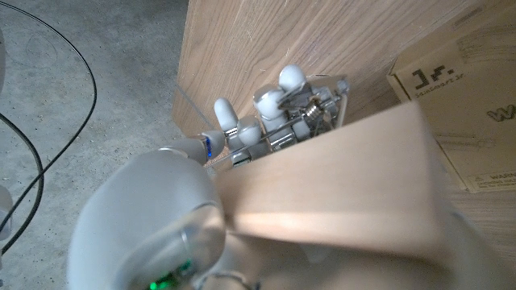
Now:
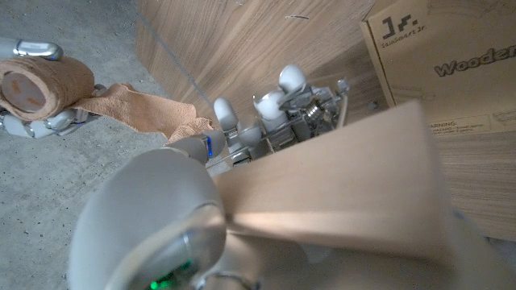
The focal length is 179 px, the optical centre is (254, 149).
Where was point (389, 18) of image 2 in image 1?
[419, 71]
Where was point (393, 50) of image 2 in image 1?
[431, 98]
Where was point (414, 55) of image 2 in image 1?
[457, 102]
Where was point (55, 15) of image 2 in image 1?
[113, 93]
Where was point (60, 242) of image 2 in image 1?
out of view
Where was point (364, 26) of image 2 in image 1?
[391, 79]
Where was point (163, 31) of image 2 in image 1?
[195, 97]
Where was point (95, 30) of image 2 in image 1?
[141, 100]
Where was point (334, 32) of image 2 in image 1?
[357, 85]
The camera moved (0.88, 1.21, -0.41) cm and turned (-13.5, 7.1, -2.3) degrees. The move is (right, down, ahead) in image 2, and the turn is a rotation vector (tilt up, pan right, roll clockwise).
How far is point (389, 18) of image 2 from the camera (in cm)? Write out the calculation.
Same point in image 1: (419, 71)
Lens distortion: small, but non-square pixels can throw off triangulation
Depth ~ 16.2 cm
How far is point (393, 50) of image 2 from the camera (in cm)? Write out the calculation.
Same point in image 1: (431, 98)
Lens distortion: small, but non-square pixels can throw off triangulation
Depth ~ 17.3 cm
